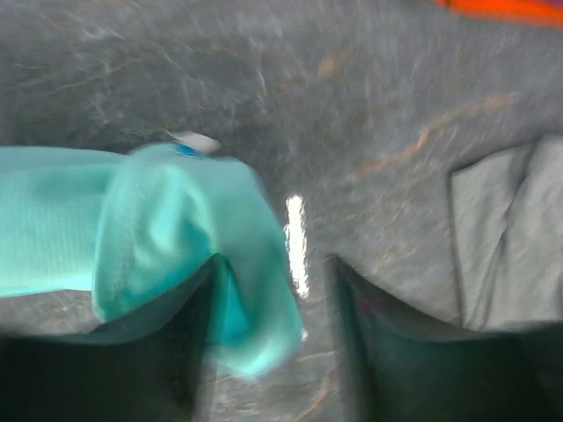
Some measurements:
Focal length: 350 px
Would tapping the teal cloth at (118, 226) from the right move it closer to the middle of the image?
No.
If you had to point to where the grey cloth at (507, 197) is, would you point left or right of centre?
Right.
